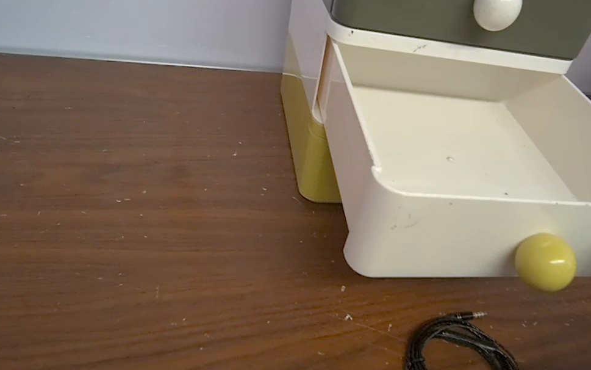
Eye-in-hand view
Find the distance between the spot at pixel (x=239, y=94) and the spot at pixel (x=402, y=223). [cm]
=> About 33.4 cm, straight-line.
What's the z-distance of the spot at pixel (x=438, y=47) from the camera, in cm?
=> That's 28.5 cm.
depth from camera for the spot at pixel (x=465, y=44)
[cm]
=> 28.6 cm from the camera.
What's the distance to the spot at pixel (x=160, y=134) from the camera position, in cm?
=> About 40.9 cm.
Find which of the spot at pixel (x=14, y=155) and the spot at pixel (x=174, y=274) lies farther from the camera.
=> Looks like the spot at pixel (x=14, y=155).
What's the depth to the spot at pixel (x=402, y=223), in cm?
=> Around 19.6 cm.
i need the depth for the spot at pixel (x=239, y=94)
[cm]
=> The spot at pixel (x=239, y=94) sits about 48.8 cm away.
